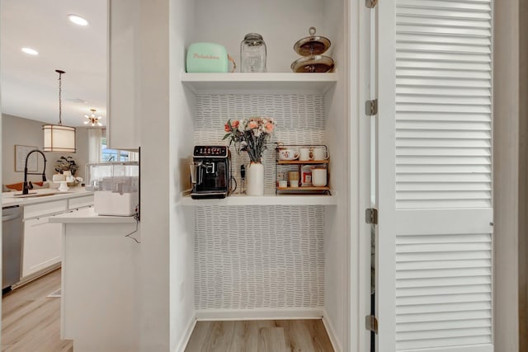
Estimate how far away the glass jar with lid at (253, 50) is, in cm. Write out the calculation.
Edge pixels: (253, 32), (253, 72)
Actual span: about 28.4 cm
Span in the image = 72 - 32 = 40 px
Focal length: about 270 px
Depth = focal length * actual span / span in the image = 270 * 28.4 / 40 = 191.7 cm
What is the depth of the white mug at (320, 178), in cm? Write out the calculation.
Edge pixels: (319, 168), (319, 186)
Actual span: about 13.0 cm
Span in the image = 186 - 168 = 18 px
Depth = focal length * actual span / span in the image = 270 * 13.0 / 18 = 195.0 cm
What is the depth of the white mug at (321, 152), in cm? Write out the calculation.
Edge pixels: (313, 153), (328, 153)
Actual span: about 10.7 cm
Span in the image = 328 - 313 = 15 px
Depth = focal length * actual span / span in the image = 270 * 10.7 / 15 = 192.6 cm
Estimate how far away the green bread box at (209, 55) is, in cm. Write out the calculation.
Edge pixels: (185, 59), (228, 59)
Actual span: about 27.9 cm
Span in the image = 228 - 185 = 43 px
Depth = focal length * actual span / span in the image = 270 * 27.9 / 43 = 175.2 cm
